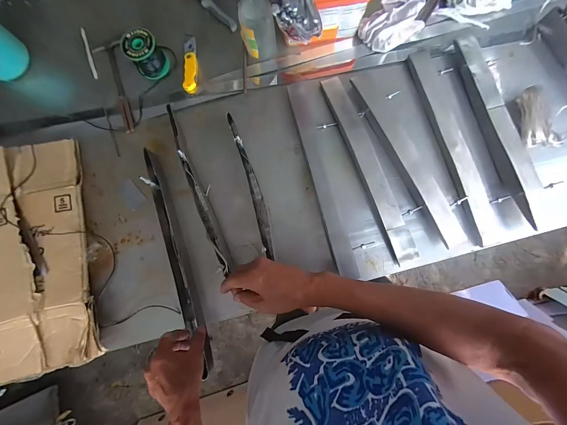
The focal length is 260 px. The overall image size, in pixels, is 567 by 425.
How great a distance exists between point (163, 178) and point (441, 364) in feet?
1.875

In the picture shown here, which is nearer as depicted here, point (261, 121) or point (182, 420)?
point (182, 420)

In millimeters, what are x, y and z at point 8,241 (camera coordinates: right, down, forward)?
(-581, 62, 549)

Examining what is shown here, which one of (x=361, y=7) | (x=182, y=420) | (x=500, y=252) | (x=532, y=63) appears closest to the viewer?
(x=182, y=420)

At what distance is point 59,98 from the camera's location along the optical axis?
0.607 meters

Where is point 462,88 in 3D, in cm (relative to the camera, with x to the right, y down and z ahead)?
(39.0, -27.1, 56.7)

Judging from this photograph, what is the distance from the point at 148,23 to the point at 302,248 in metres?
0.631

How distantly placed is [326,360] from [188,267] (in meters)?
0.353

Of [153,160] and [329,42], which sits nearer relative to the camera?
[153,160]

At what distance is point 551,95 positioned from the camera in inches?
21.39

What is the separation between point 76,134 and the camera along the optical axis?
22.28 inches

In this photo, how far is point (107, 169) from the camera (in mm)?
570

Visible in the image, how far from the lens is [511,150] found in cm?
51.5

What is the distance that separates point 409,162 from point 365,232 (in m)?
0.163

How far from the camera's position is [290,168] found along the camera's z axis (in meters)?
0.592

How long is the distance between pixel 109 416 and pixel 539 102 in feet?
6.866

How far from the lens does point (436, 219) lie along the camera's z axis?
510 mm

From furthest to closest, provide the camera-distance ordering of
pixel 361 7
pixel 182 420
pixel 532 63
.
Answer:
pixel 532 63 → pixel 361 7 → pixel 182 420

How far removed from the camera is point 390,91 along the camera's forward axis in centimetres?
56.0

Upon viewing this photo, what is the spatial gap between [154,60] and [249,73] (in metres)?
0.212

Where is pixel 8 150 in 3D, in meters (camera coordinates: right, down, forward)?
(-0.556, -0.126, 0.524)

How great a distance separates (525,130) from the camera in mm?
535

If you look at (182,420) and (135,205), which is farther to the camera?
(135,205)
